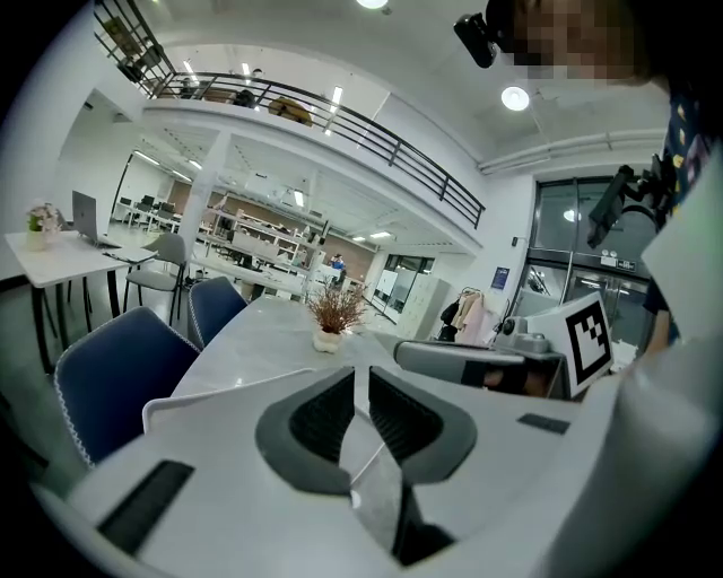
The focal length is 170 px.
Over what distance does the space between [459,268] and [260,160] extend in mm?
5347

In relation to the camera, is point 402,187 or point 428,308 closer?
point 402,187

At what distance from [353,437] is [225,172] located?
6.23 m

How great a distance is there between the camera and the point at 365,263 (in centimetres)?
593.4

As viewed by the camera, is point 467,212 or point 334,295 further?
point 467,212

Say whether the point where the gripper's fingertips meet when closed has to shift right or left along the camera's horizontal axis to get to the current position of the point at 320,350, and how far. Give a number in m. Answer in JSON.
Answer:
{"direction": "left", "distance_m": 0.155}

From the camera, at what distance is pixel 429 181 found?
2996mm

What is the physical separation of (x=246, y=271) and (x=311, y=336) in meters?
2.84

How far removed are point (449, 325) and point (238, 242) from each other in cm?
395.4

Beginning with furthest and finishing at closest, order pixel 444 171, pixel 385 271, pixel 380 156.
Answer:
1. pixel 385 271
2. pixel 444 171
3. pixel 380 156

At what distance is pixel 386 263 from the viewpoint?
5.80 metres

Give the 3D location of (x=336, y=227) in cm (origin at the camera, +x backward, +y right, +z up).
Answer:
(-522.6, -81.1, 182.7)

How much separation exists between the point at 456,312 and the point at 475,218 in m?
2.39

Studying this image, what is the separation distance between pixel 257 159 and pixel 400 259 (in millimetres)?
4954

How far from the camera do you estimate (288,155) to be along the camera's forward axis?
215.0cm

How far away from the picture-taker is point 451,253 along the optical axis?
4.25m

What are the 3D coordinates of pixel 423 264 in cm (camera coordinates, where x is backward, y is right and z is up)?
(-524.8, 197.0, 64.1)

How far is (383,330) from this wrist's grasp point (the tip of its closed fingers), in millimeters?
4441

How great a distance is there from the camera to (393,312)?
5396 millimetres

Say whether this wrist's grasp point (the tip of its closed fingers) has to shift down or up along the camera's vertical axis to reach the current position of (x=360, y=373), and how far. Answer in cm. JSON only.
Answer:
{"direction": "down", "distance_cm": 24.9}

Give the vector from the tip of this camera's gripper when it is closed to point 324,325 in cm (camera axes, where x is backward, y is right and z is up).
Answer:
(-45.5, -13.4, -8.7)

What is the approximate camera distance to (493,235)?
3.20m

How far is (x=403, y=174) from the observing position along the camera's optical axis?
8.388 feet

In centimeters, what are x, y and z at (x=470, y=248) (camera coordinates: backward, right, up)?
(-340.8, 245.1, 80.6)

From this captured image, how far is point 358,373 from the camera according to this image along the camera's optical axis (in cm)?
53.5

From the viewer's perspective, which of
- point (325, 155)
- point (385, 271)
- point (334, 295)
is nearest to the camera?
point (334, 295)

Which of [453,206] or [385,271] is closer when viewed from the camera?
[453,206]
